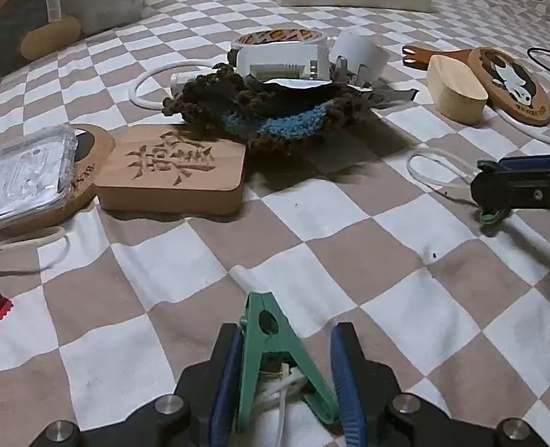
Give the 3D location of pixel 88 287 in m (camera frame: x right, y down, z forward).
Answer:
(-0.081, 0.027, 0.144)

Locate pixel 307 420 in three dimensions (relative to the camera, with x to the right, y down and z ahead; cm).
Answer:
(1.0, 6.3, 10.6)

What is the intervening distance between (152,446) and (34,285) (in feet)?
0.39

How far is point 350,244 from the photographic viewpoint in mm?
163

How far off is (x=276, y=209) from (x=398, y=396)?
0.384 ft

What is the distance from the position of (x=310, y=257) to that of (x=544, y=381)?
0.377 ft

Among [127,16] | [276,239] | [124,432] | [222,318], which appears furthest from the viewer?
[127,16]

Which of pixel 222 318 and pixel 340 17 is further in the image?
pixel 340 17

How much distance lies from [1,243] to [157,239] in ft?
0.30

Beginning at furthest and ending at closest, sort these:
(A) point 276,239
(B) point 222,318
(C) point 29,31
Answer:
(C) point 29,31 > (A) point 276,239 > (B) point 222,318

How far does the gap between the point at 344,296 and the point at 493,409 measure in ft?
0.24

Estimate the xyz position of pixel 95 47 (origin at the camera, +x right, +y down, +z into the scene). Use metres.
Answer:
(-0.214, -0.212, 0.367)

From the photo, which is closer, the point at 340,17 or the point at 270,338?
the point at 270,338

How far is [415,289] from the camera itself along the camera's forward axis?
0.14 meters

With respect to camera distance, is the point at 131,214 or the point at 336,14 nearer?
the point at 131,214

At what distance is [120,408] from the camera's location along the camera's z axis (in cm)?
10.7

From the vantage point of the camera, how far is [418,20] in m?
0.47

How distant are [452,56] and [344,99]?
9.05 inches

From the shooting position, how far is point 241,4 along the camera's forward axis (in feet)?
1.53

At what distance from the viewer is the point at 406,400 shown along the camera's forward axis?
75 millimetres

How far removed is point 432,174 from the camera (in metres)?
0.20

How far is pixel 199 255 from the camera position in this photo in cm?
15.7

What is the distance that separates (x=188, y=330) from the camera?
0.13 m
